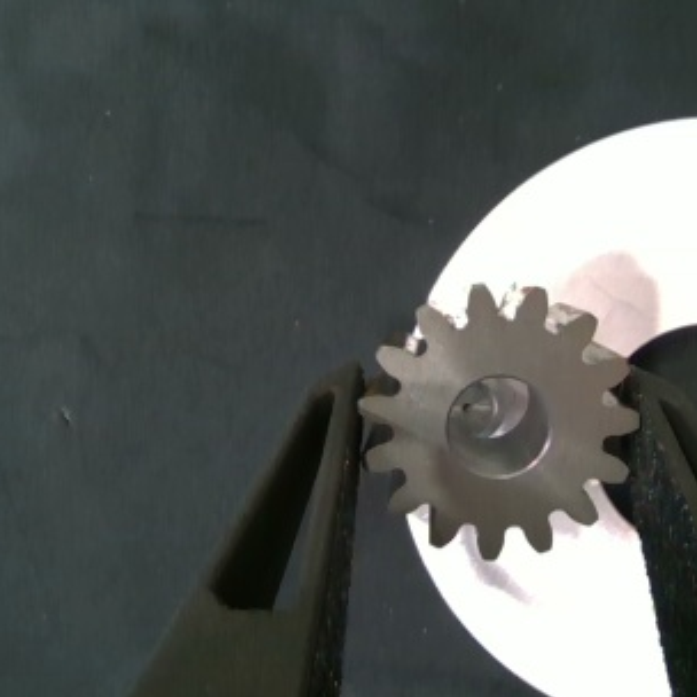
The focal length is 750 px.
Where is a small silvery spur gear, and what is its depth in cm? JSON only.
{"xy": [503, 413], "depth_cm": 11.9}
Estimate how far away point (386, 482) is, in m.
0.175
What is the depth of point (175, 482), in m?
0.177
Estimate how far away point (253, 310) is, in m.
0.172
